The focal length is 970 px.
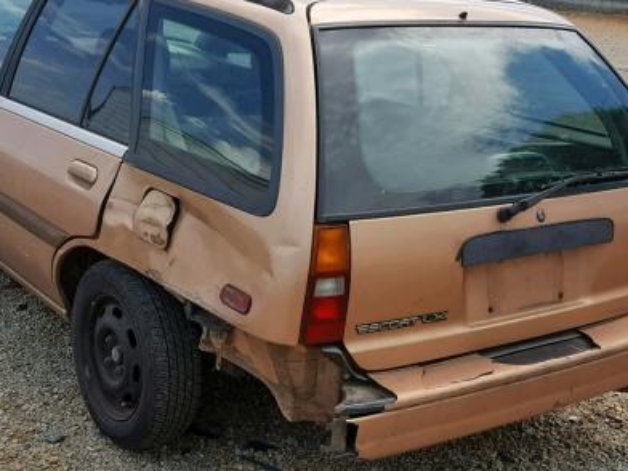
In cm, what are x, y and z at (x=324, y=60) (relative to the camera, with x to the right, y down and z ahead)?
(3, -54, 296)

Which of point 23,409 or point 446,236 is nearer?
point 446,236

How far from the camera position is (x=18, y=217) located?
391 centimetres

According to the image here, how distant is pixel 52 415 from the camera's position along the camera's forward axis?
371cm

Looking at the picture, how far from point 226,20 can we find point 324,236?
90 centimetres

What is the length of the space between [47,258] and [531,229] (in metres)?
1.88

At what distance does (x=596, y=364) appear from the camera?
128 inches

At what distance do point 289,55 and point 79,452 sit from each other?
5.35 ft

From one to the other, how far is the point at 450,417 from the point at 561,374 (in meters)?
0.47

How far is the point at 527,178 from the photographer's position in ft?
10.4

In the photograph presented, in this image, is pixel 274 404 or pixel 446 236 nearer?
pixel 446 236

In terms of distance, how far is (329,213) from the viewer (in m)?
2.77

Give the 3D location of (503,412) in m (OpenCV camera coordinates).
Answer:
(0.59, 0.55, 3.04)

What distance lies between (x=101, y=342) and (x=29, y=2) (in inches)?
64.4

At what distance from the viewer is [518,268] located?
3102 millimetres

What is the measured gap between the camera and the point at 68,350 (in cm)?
426

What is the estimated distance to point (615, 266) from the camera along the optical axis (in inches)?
132

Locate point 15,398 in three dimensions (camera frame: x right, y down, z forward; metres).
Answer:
(-1.19, 0.65, 3.81)

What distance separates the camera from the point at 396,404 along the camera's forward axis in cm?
276

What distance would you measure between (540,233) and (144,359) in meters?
1.37
